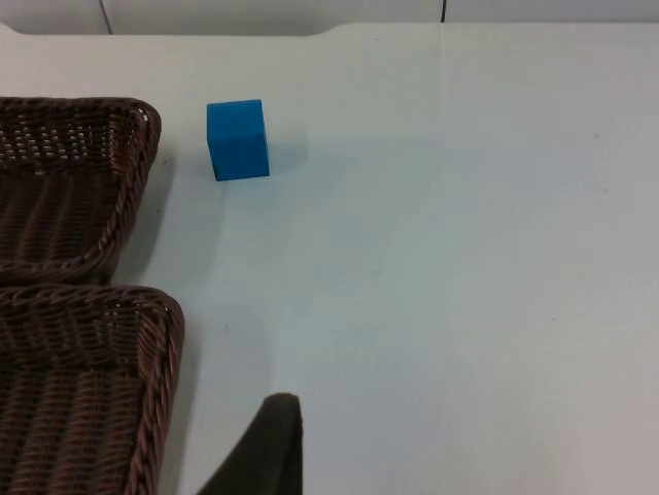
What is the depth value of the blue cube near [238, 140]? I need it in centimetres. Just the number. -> 54.0
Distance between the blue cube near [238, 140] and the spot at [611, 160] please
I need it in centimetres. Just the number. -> 33.4
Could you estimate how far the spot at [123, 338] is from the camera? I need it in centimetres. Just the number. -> 41.7
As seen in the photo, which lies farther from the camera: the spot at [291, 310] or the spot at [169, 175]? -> spot at [169, 175]
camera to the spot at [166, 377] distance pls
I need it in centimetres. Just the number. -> 36.2
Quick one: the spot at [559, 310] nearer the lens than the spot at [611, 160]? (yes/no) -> Yes
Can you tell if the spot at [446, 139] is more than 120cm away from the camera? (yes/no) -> No
